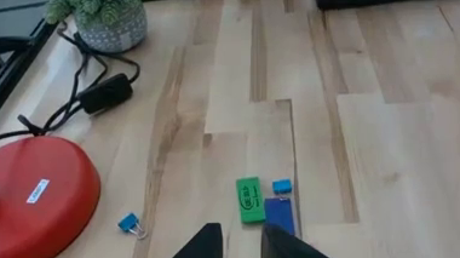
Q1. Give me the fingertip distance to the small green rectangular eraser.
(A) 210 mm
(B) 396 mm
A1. (A)

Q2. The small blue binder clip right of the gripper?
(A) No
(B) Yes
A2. (A)

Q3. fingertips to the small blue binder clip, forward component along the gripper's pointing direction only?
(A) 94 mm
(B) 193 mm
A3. (B)

